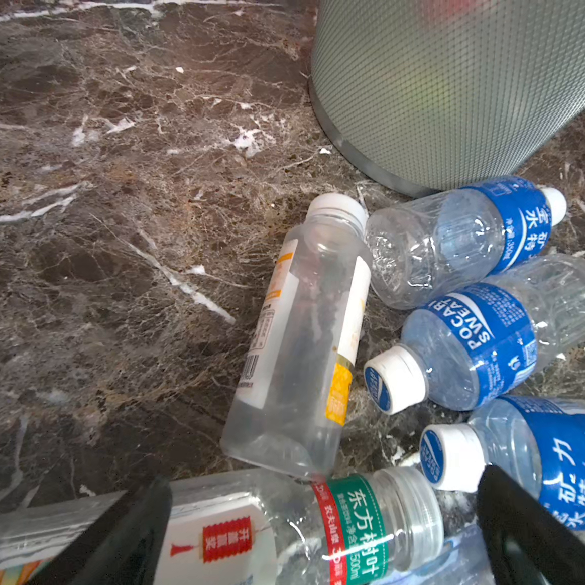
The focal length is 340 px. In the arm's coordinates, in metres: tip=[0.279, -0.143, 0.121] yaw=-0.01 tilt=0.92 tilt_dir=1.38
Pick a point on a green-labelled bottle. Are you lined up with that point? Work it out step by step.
Green-labelled bottle: pixel (349, 527)
Going straight down, the gripper lands at: (287, 476)
Offset right in the picture ≈ 0.028 m
Offset up in the picture ≈ -0.019 m
Picture right, in the arm's axes = (cos(yaw), sin(yaw)) = (cos(-0.01), sin(-0.01)) = (1.000, -0.010)
Picture up, in the arm's axes = (-sin(yaw), cos(yaw)) = (0.010, 1.000)
Move = offset right * picture right + offset up * picture up = 0.028 * (1.000, -0.010) + (-0.019) * (0.010, 1.000) = (0.028, -0.019) m
Goal = tip + move = (0.279, -0.143) + (0.028, -0.019) = (0.307, -0.162) m
Length of the move = sqrt(0.028^2 + (-0.019)^2) = 0.034 m
Lined up (within 0.02 m)? 0.034 >= 0.02, so no
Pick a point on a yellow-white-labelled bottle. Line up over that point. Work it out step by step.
Yellow-white-labelled bottle: pixel (303, 334)
Going straight down, the gripper lands at: (287, 476)
Offset right in the picture ≈ 0.005 m
Offset up in the picture ≈ 0.059 m
Picture right, in the arm's axes = (cos(yaw), sin(yaw)) = (cos(-0.01), sin(-0.01)) = (1.000, -0.010)
Picture up, in the arm's axes = (-sin(yaw), cos(yaw)) = (0.010, 1.000)
Move = offset right * picture right + offset up * picture up = 0.005 * (1.000, -0.010) + 0.059 * (0.010, 1.000) = (0.006, 0.059) m
Goal = tip + move = (0.279, -0.143) + (0.006, 0.059) = (0.285, -0.084) m
Length of the move = sqrt(0.006^2 + 0.059^2) = 0.059 m
Already lined up (within 0.02 m)? 0.059 >= 0.02, so no
